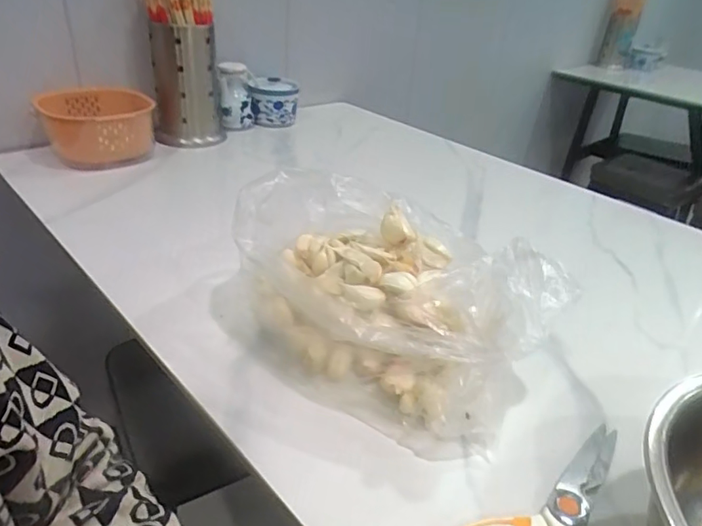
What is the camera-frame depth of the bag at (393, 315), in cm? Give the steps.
Edge pixels: (232, 233), (522, 385)
Physical span parallel to the image plane ≈ 27.8 cm
Apparent span = √((522 − 232)² + (385 − 233)²) = 327 px
Focal length ≈ 510 px
Distance from the camera = focal length × physical span / apparent span = 510 × 27.8 / 327 = 43.4 cm
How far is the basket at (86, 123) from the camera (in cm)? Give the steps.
Edge pixels: (34, 108), (155, 103)
Physical span parallel to the image plane ≈ 17.6 cm
Apparent span = √((155 − 34)² + (108 − 103)²) = 121 px
Distance from the camera = focal length × physical span / apparent span = 510 × 17.6 / 121 = 74.2 cm
